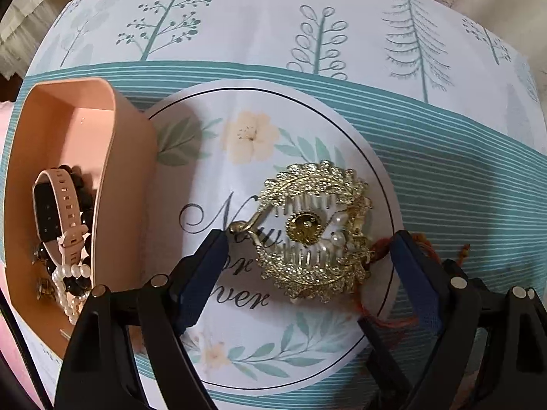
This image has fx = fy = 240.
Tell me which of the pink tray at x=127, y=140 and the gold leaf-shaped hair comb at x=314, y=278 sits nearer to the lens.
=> Of the two, the pink tray at x=127, y=140 and the gold leaf-shaped hair comb at x=314, y=278, the one nearest the camera is the pink tray.
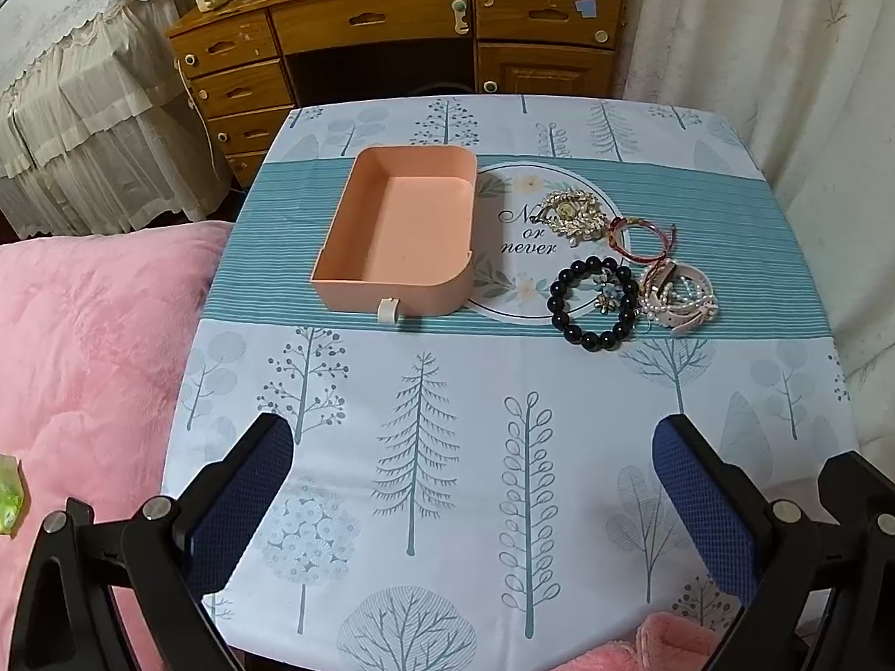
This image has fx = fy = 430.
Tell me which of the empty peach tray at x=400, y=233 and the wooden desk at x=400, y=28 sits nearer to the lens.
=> Of the two, the empty peach tray at x=400, y=233 and the wooden desk at x=400, y=28, the one nearest the camera is the empty peach tray.
